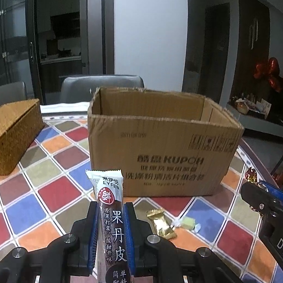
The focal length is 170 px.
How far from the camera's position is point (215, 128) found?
217mm

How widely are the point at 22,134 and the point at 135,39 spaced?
1.194 metres

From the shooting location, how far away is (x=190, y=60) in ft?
10.812

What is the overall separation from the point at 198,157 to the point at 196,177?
0.044m

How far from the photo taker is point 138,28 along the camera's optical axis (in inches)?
44.82

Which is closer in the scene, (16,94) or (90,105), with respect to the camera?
(90,105)

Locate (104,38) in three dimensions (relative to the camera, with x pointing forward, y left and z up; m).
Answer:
(1.206, 0.266, 0.873)

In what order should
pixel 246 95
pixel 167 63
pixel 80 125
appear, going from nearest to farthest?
pixel 80 125 → pixel 167 63 → pixel 246 95

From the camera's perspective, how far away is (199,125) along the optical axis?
0.214 meters

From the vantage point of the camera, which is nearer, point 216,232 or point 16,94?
point 216,232

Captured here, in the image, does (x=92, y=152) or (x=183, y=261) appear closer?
(x=183, y=261)

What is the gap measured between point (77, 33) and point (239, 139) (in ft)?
12.203

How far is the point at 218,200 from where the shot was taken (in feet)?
0.984

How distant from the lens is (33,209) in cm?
22.9

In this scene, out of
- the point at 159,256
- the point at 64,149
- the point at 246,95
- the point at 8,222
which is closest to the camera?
the point at 159,256

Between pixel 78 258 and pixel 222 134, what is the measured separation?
22.9 cm

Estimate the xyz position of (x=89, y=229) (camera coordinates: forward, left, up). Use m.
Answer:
(0.075, 0.026, -0.045)

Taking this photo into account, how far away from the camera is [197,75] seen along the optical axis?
330.5 centimetres

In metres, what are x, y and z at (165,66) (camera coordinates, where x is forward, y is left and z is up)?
(1.334, -0.223, 0.635)

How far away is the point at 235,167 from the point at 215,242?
23.8cm

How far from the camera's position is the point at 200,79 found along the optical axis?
333.3 centimetres

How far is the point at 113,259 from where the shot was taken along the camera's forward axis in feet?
0.256

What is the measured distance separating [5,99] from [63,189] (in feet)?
2.533
